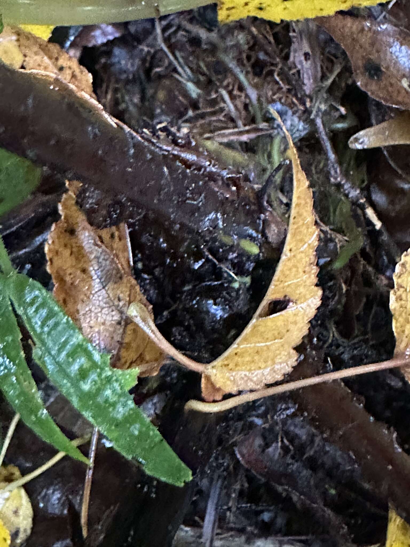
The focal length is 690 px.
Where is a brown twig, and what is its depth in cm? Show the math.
Position in the image: (352, 190)
Opposite edges: (314, 116), (397, 261)
Size in pixels = √((397 − 314)² + (261 − 116)²) = 167 px
Physical size ≈ 4.1 cm
Depth = focal length × physical size / size in pixels = 690 × 4.1 / 167 = 16.9 cm
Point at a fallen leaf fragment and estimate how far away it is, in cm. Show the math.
Position in the image: (266, 326)
Opposite edges: (220, 396), (310, 188)
Size in pixels = √((310 − 220)² + (396 − 188)²) = 227 px
Physical size ≈ 5.0 cm
Depth = focal length × physical size / size in pixels = 690 × 5.0 / 227 = 15.2 cm
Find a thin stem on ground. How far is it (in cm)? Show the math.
Position in the image: (88, 483)
Opposite edges: (83, 536), (95, 427)
Size in pixels = √((95 − 83)² + (536 − 427)²) = 110 px
Physical size ≈ 2.5 cm
Depth = focal length × physical size / size in pixels = 690 × 2.5 / 110 = 15.7 cm
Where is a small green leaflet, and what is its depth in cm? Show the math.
Position in the image: (91, 382)
Opposite edges: (7, 277), (178, 485)
Size in pixels = √((178 − 7)² + (485 − 277)²) = 269 px
Physical size ≈ 5.5 cm
Depth = focal length × physical size / size in pixels = 690 × 5.5 / 269 = 14.1 cm
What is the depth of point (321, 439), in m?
0.164
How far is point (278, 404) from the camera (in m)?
0.162
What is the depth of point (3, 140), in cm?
14.3
